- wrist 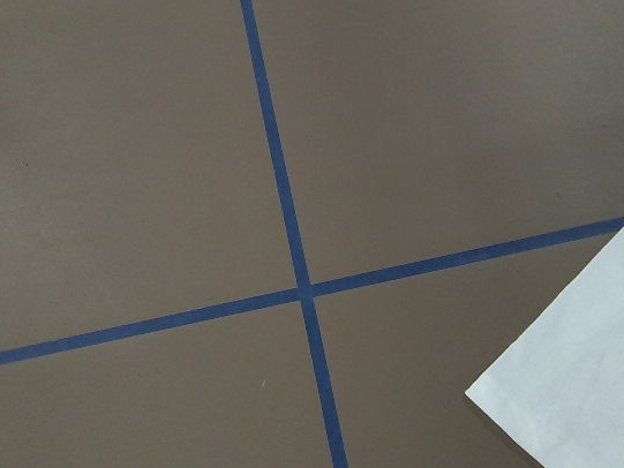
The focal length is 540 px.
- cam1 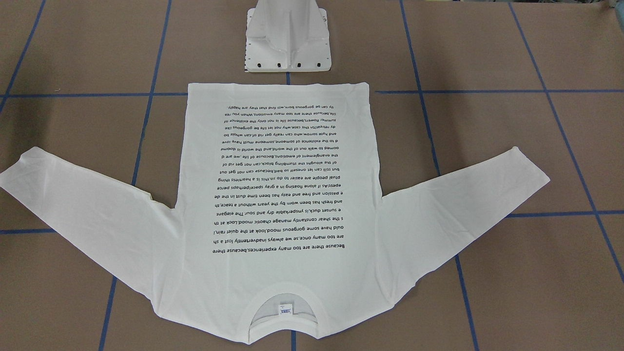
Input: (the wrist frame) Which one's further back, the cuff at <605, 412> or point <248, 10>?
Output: Point <248, 10>.
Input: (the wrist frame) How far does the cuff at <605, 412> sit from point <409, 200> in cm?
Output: 20 cm.
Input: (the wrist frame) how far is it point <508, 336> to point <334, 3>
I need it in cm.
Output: 32 cm.
